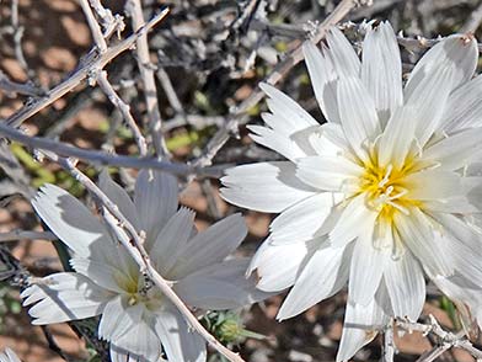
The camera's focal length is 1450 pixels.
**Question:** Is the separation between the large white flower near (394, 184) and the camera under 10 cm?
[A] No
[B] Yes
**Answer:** A

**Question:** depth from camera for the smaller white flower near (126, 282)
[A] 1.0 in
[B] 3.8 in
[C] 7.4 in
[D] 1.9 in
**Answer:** C

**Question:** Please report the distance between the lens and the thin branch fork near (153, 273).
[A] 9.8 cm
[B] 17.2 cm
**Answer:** B

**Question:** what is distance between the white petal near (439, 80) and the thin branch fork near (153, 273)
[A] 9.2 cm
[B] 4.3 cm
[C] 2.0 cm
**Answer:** B

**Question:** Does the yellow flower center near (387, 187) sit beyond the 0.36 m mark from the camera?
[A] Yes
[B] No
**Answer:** B

